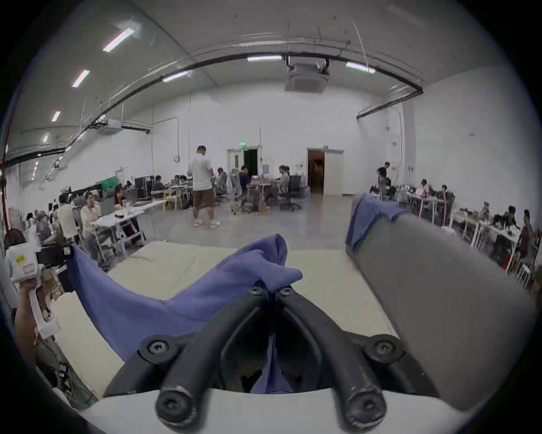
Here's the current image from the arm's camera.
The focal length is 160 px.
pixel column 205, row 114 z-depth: 616 cm
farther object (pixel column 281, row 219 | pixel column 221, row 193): pixel column 221, row 193
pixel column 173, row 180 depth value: 552 cm
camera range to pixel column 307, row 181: 683 cm
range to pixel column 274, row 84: 565 cm
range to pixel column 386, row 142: 597 cm
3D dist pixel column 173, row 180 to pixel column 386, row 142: 978 cm
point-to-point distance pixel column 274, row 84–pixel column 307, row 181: 476 cm
